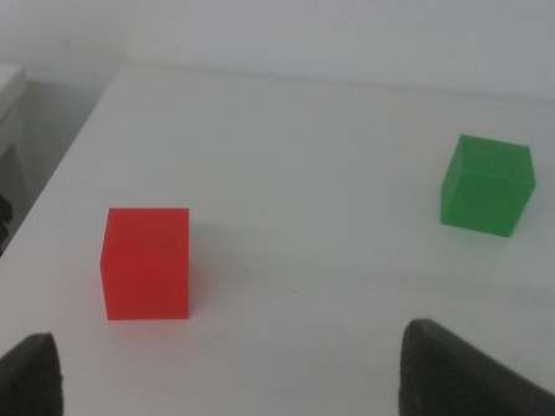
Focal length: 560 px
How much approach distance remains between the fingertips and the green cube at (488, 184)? 28.4 centimeters
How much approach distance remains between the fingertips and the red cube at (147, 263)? 18.8 centimeters
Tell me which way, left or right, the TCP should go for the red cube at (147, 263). left
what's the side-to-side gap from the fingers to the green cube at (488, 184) 18.8 centimeters right
